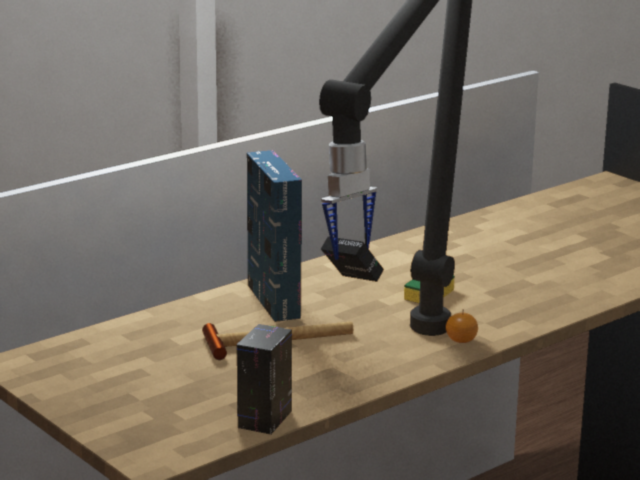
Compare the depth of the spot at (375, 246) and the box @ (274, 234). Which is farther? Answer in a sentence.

My answer is the spot at (375, 246).

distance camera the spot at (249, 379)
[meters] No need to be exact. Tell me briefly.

Estimated at 2.5 m.

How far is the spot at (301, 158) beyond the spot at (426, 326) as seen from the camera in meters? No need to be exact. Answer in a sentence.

The spot at (301, 158) is 0.6 m farther back.

